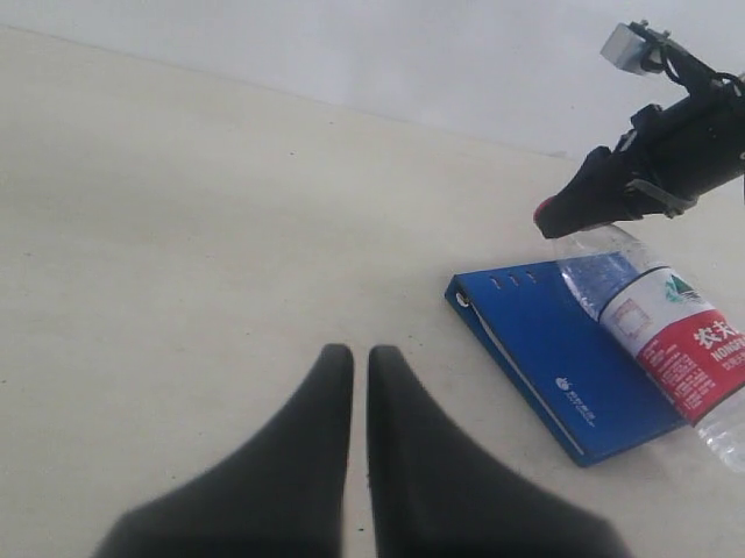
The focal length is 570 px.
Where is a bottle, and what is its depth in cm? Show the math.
Location: (681, 340)
Edges: (640, 364), (708, 302)
Span in pixels = sqrt((708 - 640)**2 + (364 - 302)**2) = 92 px
Actual span ~ 5.5 cm
Depth = focal length * actual span / span in pixels = 570 * 5.5 / 92 = 34.1 cm
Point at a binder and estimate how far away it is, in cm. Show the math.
Location: (588, 390)
Edges: (492, 269), (633, 446)
Span in pixels = sqrt((633 - 492)**2 + (446 - 269)**2) = 226 px
Actual span ~ 15.4 cm
Depth = focal length * actual span / span in pixels = 570 * 15.4 / 226 = 38.8 cm
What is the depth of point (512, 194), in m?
0.616
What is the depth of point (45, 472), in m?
0.259
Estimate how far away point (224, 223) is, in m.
0.439
